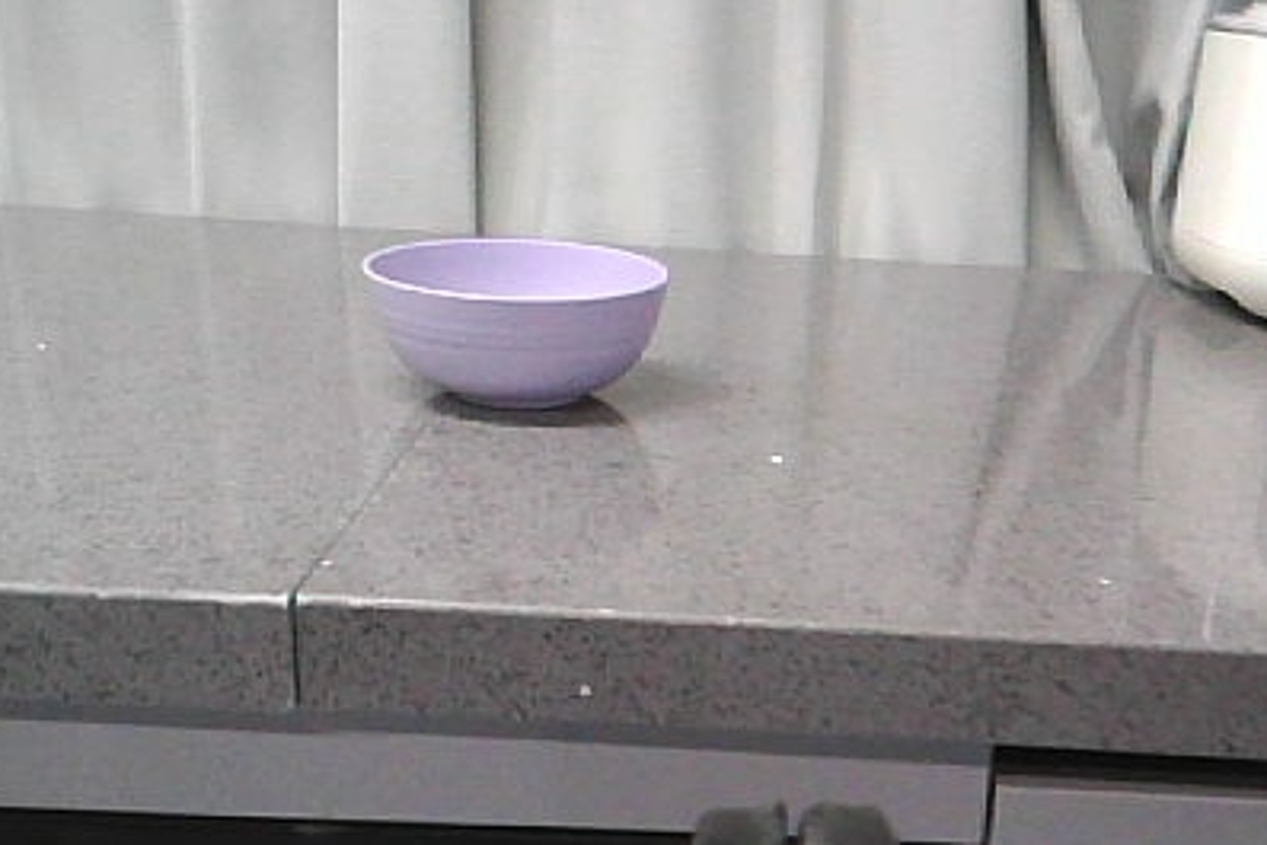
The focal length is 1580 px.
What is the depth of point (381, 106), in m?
1.058
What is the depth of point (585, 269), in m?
0.759
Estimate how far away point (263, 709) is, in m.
0.503
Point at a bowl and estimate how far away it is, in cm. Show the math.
Position in the image: (512, 323)
Edge pixels: (384, 322), (655, 322)
Size in the image = 655 - 384 = 271 px
Actual size ≈ 11.4 cm
Distance = focal length * actual size / size in the image = 1580 * 11.4 / 271 = 66.5 cm
